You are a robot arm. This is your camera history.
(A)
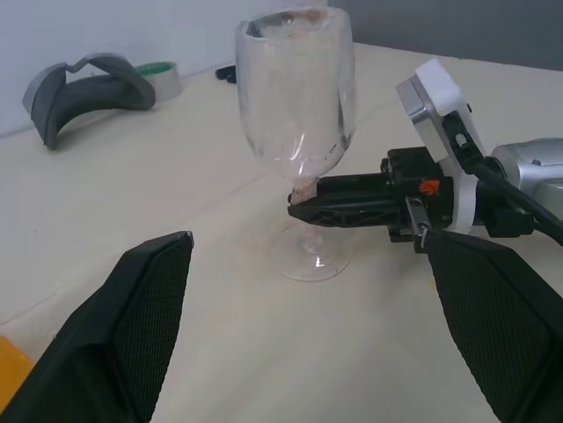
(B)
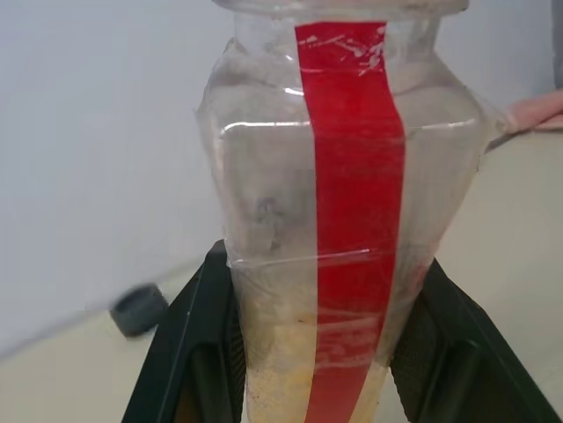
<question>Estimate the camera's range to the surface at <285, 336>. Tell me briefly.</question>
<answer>Around 6.7 cm.</answer>
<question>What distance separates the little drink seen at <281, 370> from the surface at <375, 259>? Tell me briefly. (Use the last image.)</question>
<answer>It's about 3.3 cm.</answer>
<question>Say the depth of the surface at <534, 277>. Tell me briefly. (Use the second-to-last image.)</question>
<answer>I'd say 6.8 cm.</answer>
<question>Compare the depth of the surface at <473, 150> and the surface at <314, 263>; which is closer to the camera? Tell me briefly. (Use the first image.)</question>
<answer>That would be the surface at <473, 150>.</answer>
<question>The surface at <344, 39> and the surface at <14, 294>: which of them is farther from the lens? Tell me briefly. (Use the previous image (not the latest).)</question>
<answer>Probably the surface at <14, 294>.</answer>
